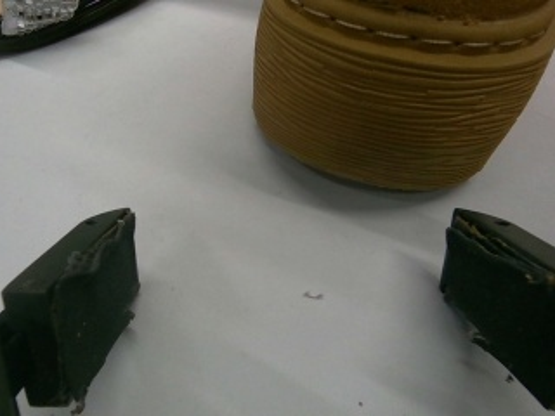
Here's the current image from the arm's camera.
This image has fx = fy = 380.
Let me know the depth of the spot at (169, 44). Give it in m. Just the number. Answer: 0.17
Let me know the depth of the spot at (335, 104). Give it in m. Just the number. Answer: 0.10
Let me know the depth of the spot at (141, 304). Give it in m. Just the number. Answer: 0.10
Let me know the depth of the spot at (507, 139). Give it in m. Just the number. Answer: 0.14
